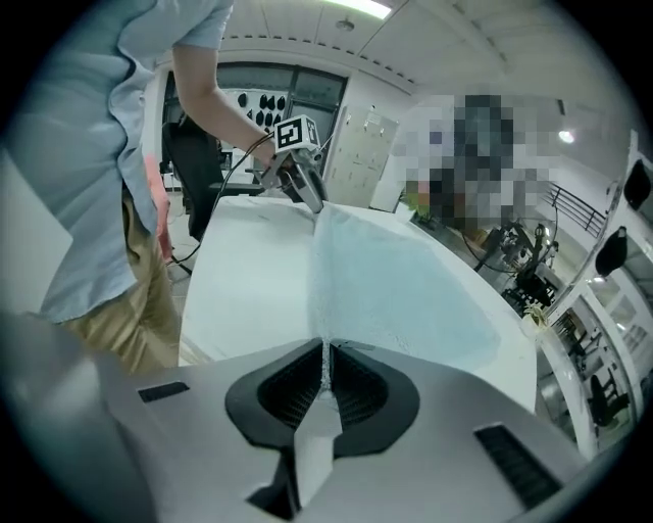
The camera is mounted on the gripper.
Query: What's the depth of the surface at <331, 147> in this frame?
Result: 237.8 centimeters
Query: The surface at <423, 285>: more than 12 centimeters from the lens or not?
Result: yes
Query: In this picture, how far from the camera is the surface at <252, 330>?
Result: 12.1 centimeters
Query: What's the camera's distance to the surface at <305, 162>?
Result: 27.7 centimeters
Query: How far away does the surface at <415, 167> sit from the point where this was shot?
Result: 239.6 centimeters
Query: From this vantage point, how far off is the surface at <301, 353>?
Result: 8.3 centimeters
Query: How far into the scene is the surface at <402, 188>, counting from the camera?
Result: 258.9 centimeters
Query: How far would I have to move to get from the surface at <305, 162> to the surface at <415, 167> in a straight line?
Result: 318.0 centimeters
